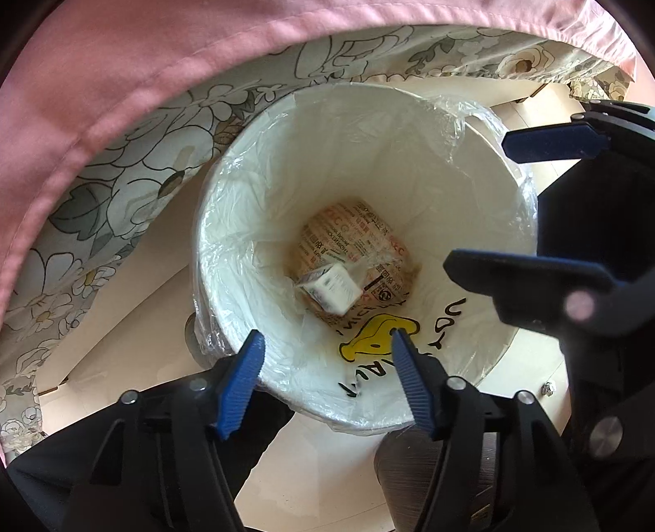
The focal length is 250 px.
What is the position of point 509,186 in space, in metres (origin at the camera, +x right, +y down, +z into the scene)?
(0.135, -0.060, 0.145)

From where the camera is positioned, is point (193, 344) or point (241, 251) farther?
point (193, 344)

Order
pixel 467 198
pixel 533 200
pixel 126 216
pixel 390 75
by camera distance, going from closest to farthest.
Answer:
pixel 126 216
pixel 533 200
pixel 390 75
pixel 467 198

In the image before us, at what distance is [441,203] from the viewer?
23.6 centimetres

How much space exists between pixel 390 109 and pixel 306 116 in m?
0.069

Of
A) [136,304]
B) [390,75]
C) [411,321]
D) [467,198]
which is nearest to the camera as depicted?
[390,75]

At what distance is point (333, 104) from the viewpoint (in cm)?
17.3

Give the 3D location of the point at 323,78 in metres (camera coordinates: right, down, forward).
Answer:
(-0.003, -0.134, 0.144)

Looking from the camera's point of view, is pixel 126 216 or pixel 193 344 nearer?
pixel 126 216

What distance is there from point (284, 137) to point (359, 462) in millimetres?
572

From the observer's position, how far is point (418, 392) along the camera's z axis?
7.7 cm

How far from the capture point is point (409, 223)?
0.346 metres

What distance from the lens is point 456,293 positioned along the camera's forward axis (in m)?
0.244

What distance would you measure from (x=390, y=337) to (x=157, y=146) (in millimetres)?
275

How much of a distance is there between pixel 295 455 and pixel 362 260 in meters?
0.413

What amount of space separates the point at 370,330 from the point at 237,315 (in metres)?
0.188

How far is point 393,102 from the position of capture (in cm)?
16.3

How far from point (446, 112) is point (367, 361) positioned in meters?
0.225

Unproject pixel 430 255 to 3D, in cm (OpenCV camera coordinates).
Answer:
(14.0, -1.5, 32.3)

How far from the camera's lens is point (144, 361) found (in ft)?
1.309

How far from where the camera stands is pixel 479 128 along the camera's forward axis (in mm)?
149

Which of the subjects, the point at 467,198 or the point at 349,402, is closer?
the point at 349,402

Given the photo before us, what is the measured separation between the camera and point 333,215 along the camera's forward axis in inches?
16.57
